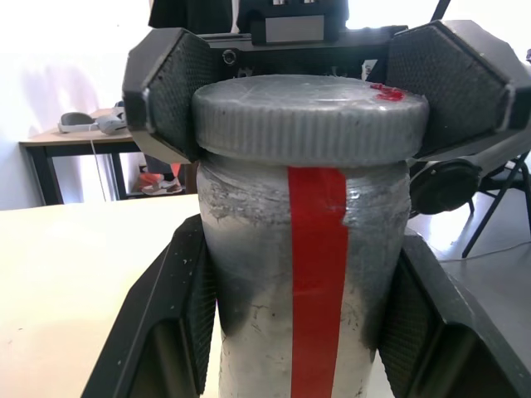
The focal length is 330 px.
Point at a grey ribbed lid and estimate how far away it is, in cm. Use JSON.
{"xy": [284, 119], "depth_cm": 5.4}
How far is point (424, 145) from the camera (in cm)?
6.9
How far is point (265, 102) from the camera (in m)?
0.057
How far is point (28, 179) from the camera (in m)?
0.967
